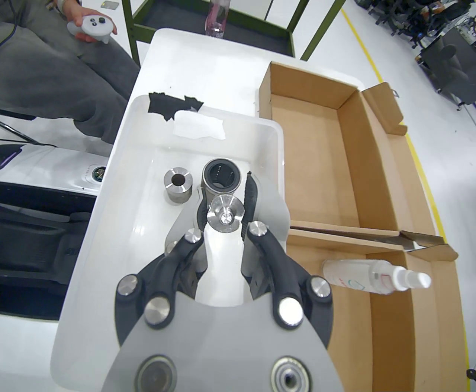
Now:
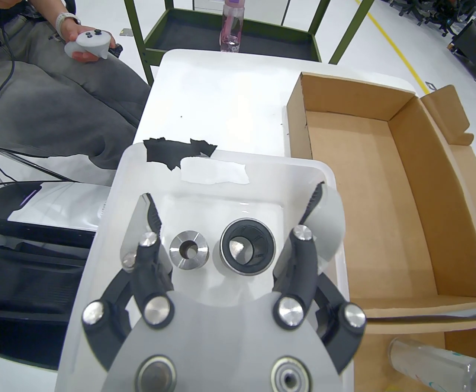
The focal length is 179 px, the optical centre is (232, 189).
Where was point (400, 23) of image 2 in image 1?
[375, 32]
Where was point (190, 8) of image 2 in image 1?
out of view
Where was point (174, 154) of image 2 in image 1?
[171, 107]
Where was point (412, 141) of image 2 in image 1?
[351, 125]
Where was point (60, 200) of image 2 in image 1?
[42, 163]
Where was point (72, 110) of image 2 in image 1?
[62, 74]
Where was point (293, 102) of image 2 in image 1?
[264, 85]
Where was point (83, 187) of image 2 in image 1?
[65, 152]
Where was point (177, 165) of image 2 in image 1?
[172, 117]
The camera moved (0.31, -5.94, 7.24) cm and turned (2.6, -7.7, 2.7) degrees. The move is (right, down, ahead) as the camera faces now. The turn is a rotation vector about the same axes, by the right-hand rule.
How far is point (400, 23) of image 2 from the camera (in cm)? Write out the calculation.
In image 1: (375, 32)
Lens distortion: too large to triangulate
Depth by eye: about 215.5 cm
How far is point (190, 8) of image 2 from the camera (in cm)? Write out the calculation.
In image 1: out of view, so can't triangulate
Depth by eye: about 168.1 cm
